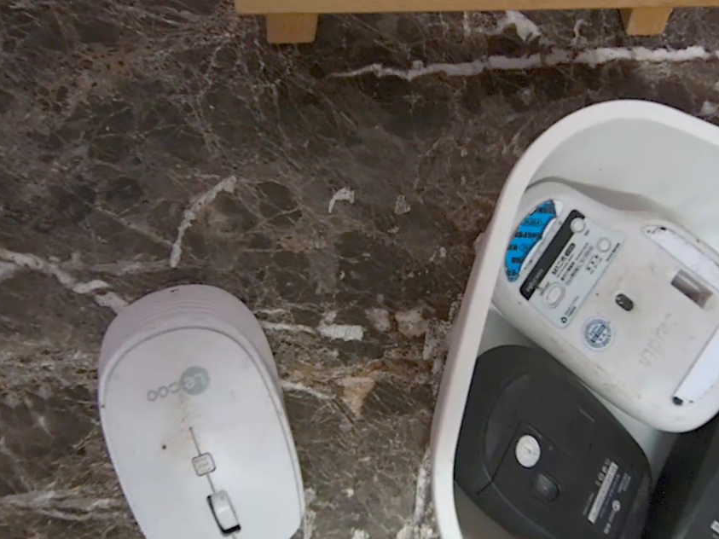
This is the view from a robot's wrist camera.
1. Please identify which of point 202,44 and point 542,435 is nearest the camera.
Point 542,435
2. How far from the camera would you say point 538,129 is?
245 mm
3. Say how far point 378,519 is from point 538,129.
168 mm
